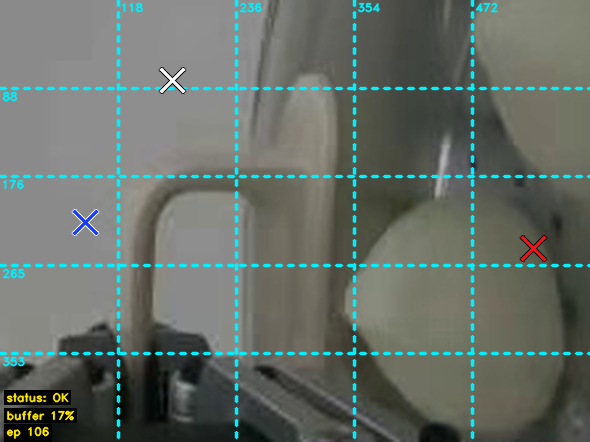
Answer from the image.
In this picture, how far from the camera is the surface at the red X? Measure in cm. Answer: 28.6
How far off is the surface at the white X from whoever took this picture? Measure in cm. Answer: 51.1
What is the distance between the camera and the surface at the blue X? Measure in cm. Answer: 51.7
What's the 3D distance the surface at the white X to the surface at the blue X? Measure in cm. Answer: 10.1
